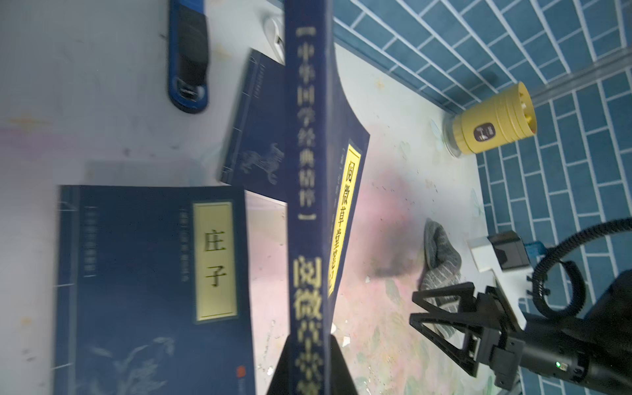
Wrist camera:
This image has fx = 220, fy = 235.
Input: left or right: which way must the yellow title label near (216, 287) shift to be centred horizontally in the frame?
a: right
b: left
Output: a: right
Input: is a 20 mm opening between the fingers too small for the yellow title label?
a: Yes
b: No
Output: a: Yes
